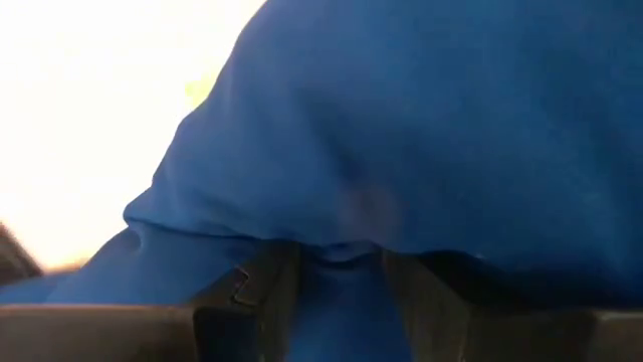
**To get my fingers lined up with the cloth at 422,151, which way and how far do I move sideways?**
1.3 centimetres to the right.

